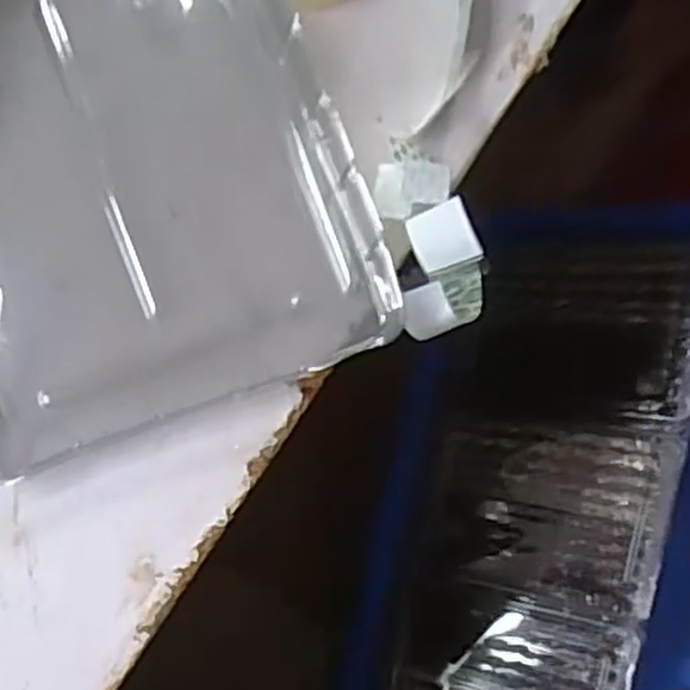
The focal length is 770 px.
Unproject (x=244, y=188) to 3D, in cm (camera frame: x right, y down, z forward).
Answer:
(-3.5, -5.0, 27.2)

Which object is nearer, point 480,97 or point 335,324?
point 335,324

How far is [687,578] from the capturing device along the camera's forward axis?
2.831ft

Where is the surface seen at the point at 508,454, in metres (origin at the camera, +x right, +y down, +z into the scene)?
(0.124, 0.091, 0.625)

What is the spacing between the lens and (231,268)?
0.269 m

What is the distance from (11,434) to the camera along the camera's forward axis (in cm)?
24.2

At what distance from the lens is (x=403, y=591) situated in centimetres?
61.2

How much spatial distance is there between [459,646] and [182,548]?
41.4 cm

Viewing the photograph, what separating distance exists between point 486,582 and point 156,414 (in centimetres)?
42.7

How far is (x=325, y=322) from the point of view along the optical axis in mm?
270

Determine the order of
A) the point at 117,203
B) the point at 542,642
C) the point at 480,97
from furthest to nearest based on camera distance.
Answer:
the point at 542,642 → the point at 480,97 → the point at 117,203

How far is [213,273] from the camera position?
0.268m

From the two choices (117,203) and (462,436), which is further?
(462,436)

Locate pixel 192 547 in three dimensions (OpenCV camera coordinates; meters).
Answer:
(-0.051, 0.068, 0.246)

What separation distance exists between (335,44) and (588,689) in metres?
0.474

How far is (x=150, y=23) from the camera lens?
279 mm

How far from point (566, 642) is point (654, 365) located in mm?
212

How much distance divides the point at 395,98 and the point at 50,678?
23.0cm

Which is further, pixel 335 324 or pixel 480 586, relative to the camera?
pixel 480 586

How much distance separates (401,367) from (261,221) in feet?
1.221

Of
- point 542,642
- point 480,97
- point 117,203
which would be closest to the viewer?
point 117,203

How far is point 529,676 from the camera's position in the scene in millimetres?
573

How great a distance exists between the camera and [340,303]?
0.271 meters
